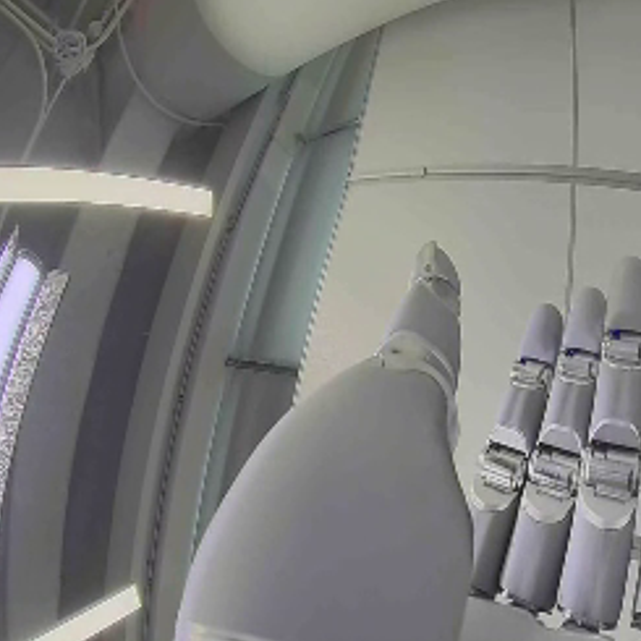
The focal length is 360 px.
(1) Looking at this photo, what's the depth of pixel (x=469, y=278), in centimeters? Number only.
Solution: 106.1
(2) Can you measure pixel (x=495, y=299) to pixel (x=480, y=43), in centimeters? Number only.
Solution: 101.0
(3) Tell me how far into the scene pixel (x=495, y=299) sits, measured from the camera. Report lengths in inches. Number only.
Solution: 38.8
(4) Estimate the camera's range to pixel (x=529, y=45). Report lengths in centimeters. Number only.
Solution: 115.5
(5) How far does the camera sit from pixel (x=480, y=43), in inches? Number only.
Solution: 52.0
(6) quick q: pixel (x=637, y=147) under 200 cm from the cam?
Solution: Yes.
